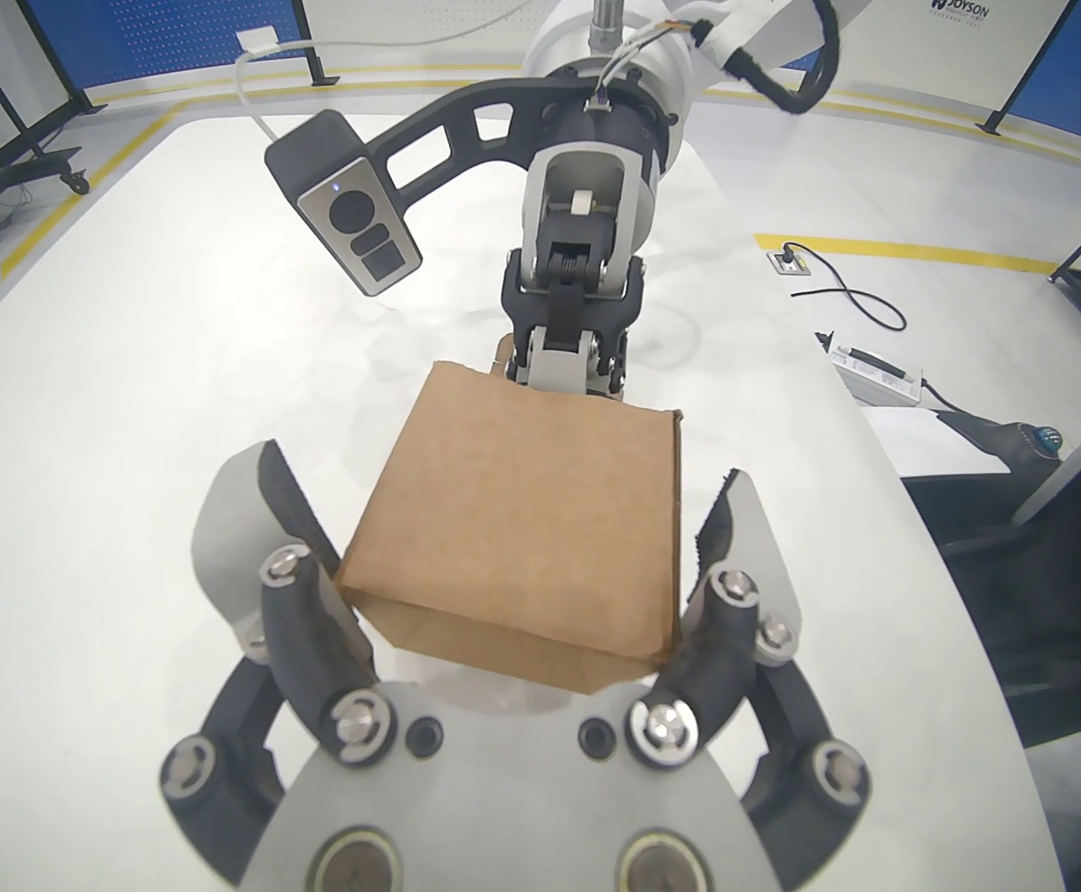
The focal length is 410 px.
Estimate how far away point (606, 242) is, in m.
0.125
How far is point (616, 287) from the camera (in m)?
0.134
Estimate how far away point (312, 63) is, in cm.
209.2
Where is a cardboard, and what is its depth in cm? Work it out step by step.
Position in the image: (516, 540)
Opposite edges: (371, 496), (678, 562)
Apparent size = √((678 - 371)² + (562 - 496)²) = 314 px
Actual size ≈ 8.0 cm
Depth = focal length × actual size / apparent size = 410 × 8.0 / 314 = 10.4 cm
